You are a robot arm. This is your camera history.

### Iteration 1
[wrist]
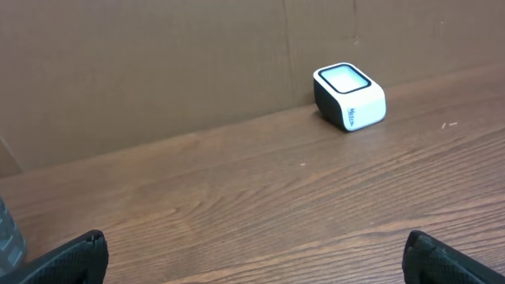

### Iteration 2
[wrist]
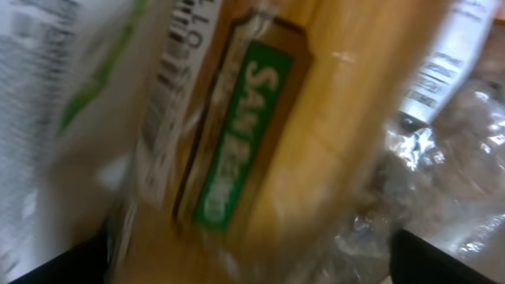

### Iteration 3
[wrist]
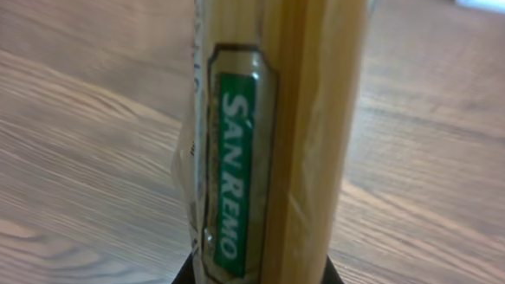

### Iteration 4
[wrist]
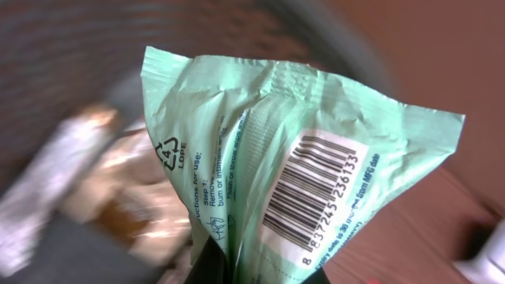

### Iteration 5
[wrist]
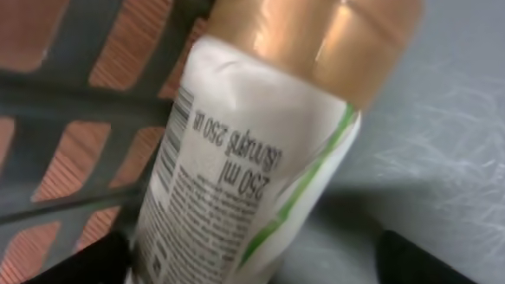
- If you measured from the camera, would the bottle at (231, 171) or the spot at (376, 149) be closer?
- The bottle at (231, 171)
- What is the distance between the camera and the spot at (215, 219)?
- 7.0 cm
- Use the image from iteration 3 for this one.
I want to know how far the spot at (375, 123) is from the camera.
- 28.3 cm
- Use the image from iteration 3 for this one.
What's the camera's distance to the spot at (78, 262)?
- 28.0 cm
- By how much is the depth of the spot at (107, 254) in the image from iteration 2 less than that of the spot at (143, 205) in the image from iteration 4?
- 30.8 cm
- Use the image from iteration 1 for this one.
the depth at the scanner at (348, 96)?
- 48.2 cm
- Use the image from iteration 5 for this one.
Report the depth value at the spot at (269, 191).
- 6.8 cm
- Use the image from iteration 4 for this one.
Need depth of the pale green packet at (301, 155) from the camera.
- 6.2 cm
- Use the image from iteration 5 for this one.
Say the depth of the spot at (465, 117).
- 8.6 cm
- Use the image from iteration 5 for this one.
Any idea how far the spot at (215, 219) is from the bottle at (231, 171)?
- 1.3 cm
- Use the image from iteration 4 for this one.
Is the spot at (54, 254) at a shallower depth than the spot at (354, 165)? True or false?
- False
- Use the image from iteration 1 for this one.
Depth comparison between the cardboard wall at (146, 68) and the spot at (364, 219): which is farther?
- The cardboard wall at (146, 68)
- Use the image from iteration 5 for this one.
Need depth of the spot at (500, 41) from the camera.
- 8.1 cm
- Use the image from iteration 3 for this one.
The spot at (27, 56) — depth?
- 27.6 cm
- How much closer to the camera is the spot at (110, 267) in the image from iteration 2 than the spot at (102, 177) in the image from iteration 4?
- 29.7 cm
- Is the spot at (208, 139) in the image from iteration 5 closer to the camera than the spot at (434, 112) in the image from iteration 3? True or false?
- True
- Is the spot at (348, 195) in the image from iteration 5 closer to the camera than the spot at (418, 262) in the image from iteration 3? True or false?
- True
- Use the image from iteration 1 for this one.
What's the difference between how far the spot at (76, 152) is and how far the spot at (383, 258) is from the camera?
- 36.6 cm
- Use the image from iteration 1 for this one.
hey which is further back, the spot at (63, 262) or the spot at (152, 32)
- The spot at (152, 32)
